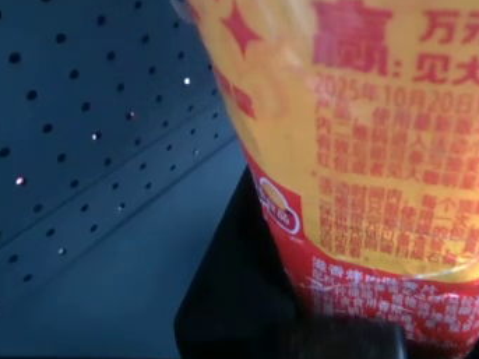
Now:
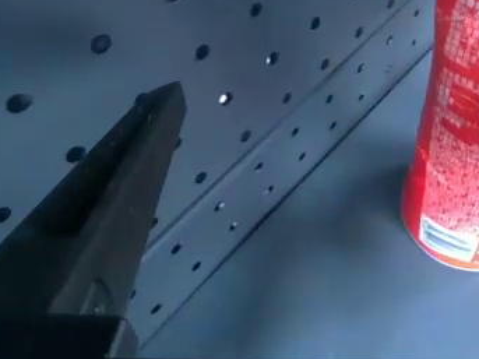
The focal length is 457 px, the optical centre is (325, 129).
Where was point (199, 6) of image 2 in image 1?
[122, 64]
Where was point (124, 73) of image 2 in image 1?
[80, 91]
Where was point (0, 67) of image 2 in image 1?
[30, 77]
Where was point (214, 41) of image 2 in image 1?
[127, 82]
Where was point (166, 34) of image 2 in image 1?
[104, 75]
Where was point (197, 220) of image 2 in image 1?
[100, 191]
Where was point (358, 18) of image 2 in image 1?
[213, 84]
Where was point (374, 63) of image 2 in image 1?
[225, 114]
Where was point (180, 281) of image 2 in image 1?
[81, 235]
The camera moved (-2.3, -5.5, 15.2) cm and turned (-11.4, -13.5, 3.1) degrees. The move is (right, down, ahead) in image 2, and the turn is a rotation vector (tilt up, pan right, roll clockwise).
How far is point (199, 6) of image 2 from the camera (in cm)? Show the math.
Same point in image 1: (122, 64)
Lens distortion: small
Without the rotation = (122, 64) rotated by (11.4, 13.5, -3.1) degrees = (229, -16)
Shift in x = 229 − 199 = 30 px
Pixels from centre = 229 − 325 = -96 px
Depth = (focal length × move right − pixels from centre × move ahead) ÷ shift = (457 × (-2.3) − (-96) × 15.2) ÷ 30 = (-1051.1 − (-1459.2)) ÷ 30 = 408.1 ÷ 30 = 13.6 cm
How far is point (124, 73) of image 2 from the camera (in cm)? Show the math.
Same point in image 1: (80, 91)
Lens distortion: small
Without the rotation = (80, 91) rotated by (11.4, 13.5, -3.1) degrees = (196, 14)
Shift in x = 196 − 124 = 72 px
Pixels from centre = 196 − 325 = -129 px
Depth = (focal length × move right − pixels from centre × move ahead) ÷ shift = (457 × (-2.3) − (-129) × 15.2) ÷ 72 = (-1051.1 − (-1960.8)) ÷ 72 = 909.7 ÷ 72 = 12.6 cm
